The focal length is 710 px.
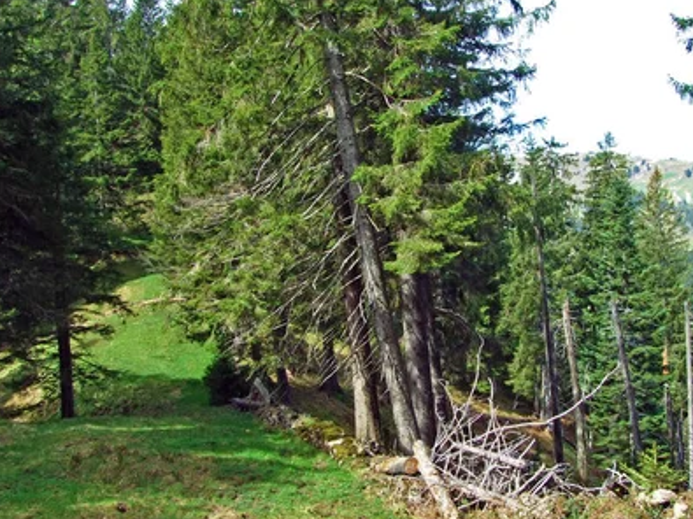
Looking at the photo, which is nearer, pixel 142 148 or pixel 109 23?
pixel 142 148

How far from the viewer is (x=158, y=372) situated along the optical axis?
99.8 feet

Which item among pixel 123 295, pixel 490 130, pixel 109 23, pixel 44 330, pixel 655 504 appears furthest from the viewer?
pixel 109 23

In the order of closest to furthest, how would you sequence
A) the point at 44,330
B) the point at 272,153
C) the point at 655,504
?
the point at 655,504 < the point at 272,153 < the point at 44,330

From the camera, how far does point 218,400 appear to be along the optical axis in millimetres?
25016

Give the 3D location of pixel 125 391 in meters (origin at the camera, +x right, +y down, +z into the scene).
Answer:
(-8.59, 5.18, 28.66)

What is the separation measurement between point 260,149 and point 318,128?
1408mm

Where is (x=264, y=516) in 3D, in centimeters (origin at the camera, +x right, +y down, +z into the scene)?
(-140, 440, 1237)

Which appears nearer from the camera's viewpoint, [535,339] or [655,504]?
[655,504]

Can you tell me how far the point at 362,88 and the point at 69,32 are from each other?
46.8 metres

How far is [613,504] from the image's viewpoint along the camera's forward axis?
1167cm

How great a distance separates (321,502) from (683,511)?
6.29 meters

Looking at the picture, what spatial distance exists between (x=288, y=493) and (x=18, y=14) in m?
21.1

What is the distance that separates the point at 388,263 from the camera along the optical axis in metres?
14.0

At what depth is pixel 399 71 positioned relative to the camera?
46.0 ft

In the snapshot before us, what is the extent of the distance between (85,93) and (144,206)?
8339 mm

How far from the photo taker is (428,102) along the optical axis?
13.6 metres

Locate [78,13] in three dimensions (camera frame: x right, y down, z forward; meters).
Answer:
(-21.96, -20.29, 60.70)

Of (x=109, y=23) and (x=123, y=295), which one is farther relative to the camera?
(x=109, y=23)

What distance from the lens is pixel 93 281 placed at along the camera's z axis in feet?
77.2

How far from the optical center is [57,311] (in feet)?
70.1

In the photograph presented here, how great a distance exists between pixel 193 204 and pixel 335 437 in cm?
675

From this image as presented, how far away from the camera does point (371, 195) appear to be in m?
14.1
